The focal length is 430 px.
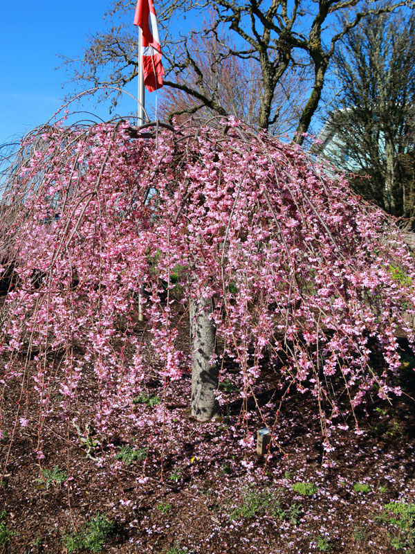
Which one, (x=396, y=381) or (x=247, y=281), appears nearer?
(x=247, y=281)

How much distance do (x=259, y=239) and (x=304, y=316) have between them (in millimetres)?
536

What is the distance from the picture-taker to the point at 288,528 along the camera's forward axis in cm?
261

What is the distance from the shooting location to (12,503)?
111 inches

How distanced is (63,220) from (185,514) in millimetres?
1961

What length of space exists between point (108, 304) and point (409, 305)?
2.01m

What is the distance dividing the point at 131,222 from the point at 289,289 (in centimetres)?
97

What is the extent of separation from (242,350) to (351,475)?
163cm

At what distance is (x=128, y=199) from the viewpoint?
2516mm

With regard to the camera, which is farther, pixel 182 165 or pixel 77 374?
pixel 182 165

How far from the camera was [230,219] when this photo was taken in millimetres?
2232

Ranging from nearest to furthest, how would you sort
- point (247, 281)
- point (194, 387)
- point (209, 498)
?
point (247, 281) < point (209, 498) < point (194, 387)

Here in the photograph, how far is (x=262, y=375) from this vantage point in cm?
500

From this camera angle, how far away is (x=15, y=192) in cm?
284

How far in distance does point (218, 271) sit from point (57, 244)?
92 cm

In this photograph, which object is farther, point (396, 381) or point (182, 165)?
point (396, 381)

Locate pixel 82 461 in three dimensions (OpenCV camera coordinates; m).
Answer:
(-0.95, 1.41, 3.28)

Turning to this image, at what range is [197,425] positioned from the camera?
379 centimetres

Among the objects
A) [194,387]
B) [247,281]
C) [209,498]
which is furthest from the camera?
[194,387]

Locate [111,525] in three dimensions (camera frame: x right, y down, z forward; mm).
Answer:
(-578, 1487, 2568)

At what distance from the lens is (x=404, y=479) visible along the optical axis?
316 centimetres

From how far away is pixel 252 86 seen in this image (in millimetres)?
13039

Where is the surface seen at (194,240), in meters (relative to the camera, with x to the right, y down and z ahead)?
(-0.07, -0.21, 2.50)
